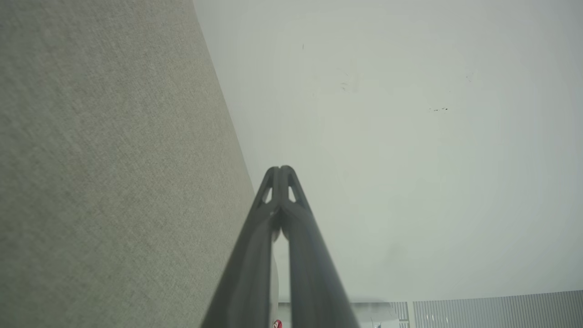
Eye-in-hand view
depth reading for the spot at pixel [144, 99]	0.193 meters.
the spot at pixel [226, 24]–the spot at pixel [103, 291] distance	0.525 meters.
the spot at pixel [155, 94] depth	0.208 meters.
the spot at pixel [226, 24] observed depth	0.496 meters.
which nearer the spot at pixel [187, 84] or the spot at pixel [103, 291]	The spot at pixel [103, 291].
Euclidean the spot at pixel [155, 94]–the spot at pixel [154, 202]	0.100 meters.
